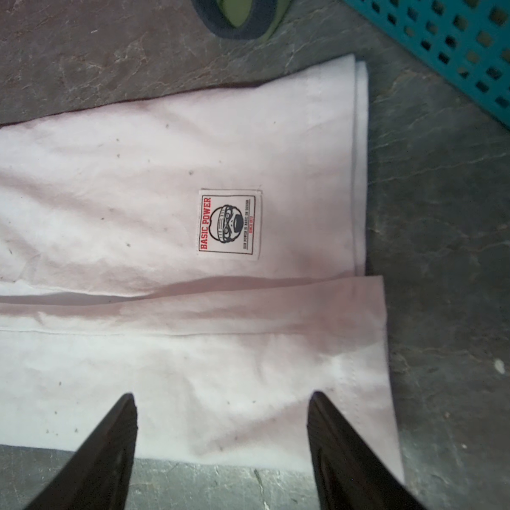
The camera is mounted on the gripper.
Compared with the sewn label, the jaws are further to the left in the image.
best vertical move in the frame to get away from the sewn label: down
